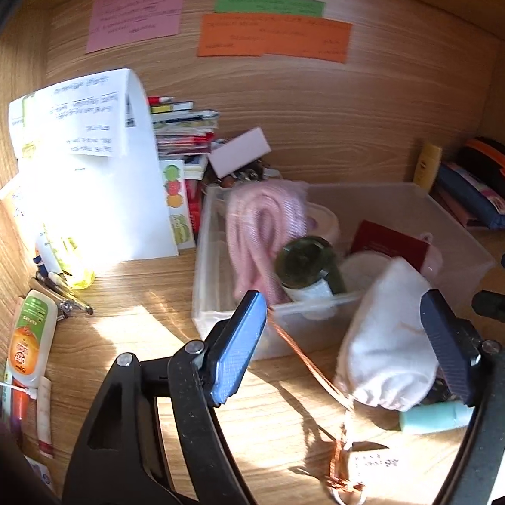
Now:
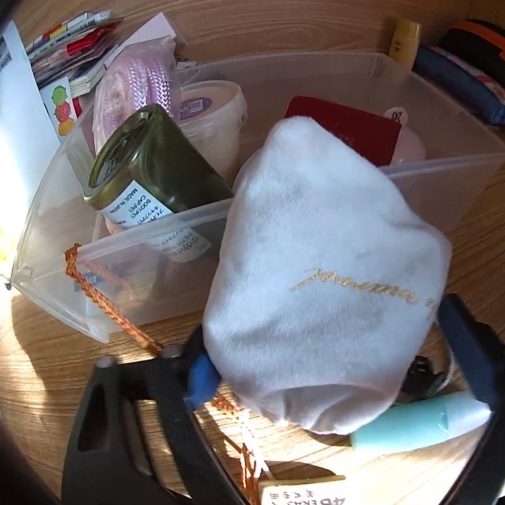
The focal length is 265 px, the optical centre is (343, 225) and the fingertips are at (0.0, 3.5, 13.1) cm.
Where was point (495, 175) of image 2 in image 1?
[485, 276]
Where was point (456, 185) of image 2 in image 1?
[460, 284]
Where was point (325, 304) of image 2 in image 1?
[404, 338]
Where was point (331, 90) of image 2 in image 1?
[383, 213]
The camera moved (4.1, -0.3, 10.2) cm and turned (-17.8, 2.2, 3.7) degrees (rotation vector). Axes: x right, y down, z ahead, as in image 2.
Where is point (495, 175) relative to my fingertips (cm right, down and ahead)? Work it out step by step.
Match in image 1: (485, 276)
Lens distortion: too large to triangulate
Depth by eye ~ 23.8 cm
Right of the camera ~ 15.7 cm
Down from the camera ~ -5.2 cm
Offset = (right, down, depth) - fingertips = (15.7, -5.2, 23.8) - (0.0, 3.5, 13.1) = (15.7, -8.7, 10.7) cm
If I closed now, would that point be between the fingertips? no
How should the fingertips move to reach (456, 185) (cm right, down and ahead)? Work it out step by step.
Match in image 1: (460, 284)
Lens distortion: too large to triangulate
Depth by eye ~ 12.6 cm
Right of the camera ~ 5.8 cm
Down from the camera ~ -2.1 cm
Offset = (right, down, depth) - fingertips = (5.8, -2.1, 12.6) - (0.0, 3.5, 13.1) = (5.8, -5.6, -0.5) cm
If I closed now, would that point be between the fingertips? no
